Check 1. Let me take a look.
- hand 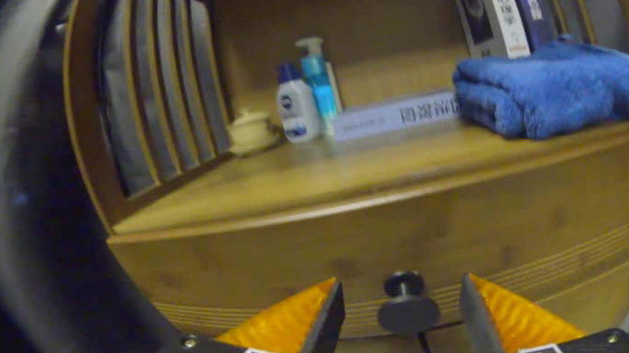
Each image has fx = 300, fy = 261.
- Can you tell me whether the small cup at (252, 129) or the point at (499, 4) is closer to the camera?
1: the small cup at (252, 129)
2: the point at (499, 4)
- 2
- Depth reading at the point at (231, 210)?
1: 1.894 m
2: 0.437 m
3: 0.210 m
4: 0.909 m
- 3
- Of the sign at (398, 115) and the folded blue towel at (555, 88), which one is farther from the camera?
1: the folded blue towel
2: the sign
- 2
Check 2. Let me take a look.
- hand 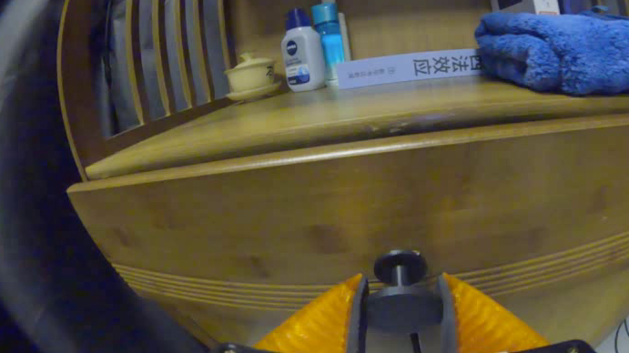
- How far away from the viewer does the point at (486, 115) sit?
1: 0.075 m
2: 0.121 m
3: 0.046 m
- 2
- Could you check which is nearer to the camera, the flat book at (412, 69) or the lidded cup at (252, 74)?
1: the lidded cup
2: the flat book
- 2
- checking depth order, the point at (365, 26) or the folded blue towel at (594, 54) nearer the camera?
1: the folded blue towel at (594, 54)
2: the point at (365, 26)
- 1
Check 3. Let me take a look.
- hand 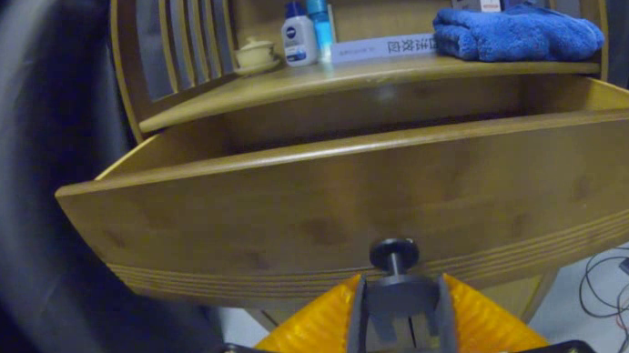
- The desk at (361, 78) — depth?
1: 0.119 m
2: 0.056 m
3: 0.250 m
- 3
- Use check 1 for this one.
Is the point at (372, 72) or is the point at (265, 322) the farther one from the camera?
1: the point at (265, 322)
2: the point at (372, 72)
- 2
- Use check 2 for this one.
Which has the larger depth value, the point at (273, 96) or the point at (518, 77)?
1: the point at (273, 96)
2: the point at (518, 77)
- 1
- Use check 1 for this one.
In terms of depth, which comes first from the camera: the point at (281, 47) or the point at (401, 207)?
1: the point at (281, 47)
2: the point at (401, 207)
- 2
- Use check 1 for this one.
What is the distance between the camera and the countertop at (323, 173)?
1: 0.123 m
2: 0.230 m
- 2
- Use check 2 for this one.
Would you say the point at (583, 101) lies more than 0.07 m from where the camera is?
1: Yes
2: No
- 1
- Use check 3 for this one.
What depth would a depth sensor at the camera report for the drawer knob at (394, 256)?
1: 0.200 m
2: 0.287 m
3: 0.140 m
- 3
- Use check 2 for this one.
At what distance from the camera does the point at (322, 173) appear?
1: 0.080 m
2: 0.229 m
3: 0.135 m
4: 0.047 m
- 3
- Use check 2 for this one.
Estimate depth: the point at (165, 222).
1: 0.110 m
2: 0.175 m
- 2
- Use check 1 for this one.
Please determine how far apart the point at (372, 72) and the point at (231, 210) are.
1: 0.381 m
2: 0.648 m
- 1
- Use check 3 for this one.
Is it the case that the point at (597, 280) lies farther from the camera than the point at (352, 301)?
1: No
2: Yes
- 2
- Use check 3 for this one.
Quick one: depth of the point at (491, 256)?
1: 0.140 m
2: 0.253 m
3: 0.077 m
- 1
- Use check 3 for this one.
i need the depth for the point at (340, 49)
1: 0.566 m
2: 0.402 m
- 2
